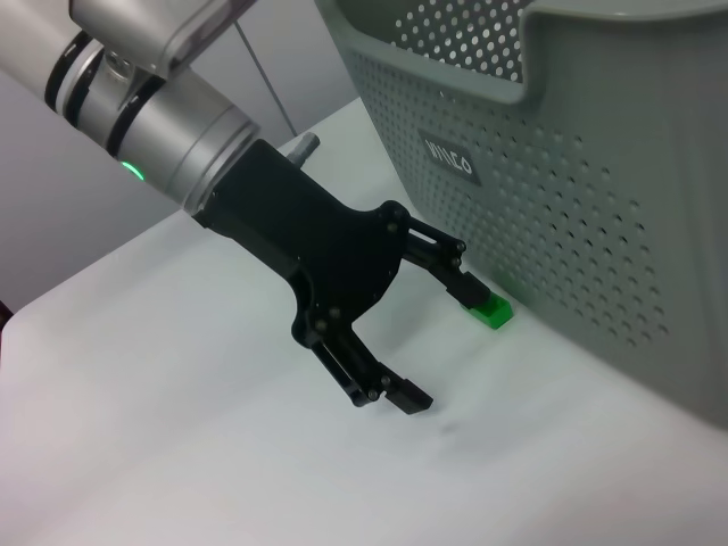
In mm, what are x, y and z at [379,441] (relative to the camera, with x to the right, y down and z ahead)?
(4, 87, 363)

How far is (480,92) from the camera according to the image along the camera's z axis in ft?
0.854

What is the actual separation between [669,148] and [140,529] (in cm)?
33.8

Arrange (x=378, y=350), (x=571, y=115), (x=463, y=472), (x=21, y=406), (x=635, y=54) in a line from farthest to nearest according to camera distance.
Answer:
(x=21, y=406)
(x=378, y=350)
(x=463, y=472)
(x=571, y=115)
(x=635, y=54)

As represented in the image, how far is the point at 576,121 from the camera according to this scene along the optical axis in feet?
0.737

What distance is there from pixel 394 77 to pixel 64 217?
1.795ft

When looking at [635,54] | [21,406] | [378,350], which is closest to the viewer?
[635,54]

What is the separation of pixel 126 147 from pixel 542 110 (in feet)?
0.552

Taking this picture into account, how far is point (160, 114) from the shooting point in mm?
283

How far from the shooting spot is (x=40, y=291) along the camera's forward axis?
0.796 meters

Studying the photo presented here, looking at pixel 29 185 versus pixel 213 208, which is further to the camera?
pixel 29 185

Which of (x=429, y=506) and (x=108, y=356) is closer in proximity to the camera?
(x=429, y=506)

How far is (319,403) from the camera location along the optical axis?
1.327 ft

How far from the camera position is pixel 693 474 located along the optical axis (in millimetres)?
281

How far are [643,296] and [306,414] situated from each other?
0.211 m

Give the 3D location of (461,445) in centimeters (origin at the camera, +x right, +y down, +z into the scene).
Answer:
(4.4, 8.3, 33.9)

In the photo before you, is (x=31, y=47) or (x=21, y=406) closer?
(x=31, y=47)

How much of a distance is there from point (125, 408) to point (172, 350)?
0.054 metres

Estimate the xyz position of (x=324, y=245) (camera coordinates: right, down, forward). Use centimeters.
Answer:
(-2.1, -1.4, 30.6)

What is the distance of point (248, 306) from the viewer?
0.517m

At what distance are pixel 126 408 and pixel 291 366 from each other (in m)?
0.131

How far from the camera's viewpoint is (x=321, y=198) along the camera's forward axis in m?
0.304

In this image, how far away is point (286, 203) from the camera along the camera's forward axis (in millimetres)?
299
